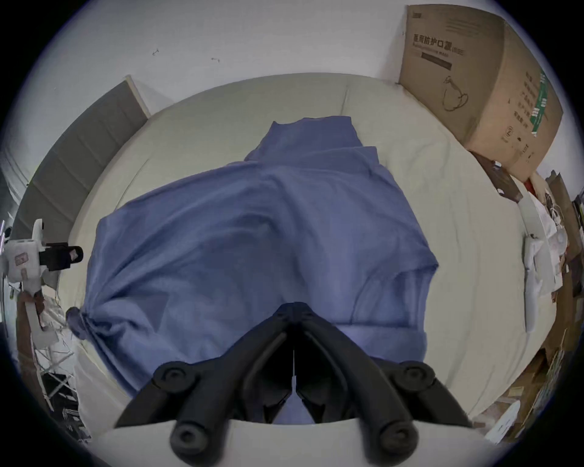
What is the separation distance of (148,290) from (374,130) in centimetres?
49.4

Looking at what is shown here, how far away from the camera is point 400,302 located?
0.154 m

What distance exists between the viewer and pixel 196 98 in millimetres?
597

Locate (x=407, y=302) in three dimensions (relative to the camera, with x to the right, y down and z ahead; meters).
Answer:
(0.127, 0.075, 0.153)

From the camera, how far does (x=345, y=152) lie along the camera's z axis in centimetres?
25.7

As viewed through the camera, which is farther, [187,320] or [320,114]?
[320,114]

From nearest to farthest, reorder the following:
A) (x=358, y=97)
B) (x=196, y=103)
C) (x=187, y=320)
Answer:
(x=187, y=320)
(x=358, y=97)
(x=196, y=103)

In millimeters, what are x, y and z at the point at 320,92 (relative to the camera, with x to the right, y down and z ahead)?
(88, -439, 415)

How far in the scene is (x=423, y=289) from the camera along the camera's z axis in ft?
0.510

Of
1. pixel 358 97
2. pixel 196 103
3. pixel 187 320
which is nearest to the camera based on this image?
pixel 187 320

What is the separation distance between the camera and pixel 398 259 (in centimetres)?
17.5

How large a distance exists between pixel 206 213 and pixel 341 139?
264 millimetres

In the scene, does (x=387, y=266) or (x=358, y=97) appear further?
(x=358, y=97)

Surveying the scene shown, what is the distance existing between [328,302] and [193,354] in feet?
0.536

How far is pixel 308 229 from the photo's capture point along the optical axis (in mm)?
203

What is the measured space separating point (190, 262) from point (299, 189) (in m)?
0.175

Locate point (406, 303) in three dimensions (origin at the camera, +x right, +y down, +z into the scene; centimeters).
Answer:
(12.5, 7.6, 15.2)

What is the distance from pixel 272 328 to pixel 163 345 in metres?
0.190

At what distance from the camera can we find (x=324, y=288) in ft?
0.560

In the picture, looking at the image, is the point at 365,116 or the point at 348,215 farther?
the point at 365,116

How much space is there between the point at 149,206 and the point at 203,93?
0.791 metres

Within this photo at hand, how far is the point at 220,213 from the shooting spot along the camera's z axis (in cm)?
22.8

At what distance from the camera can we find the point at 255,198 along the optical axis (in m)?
0.231
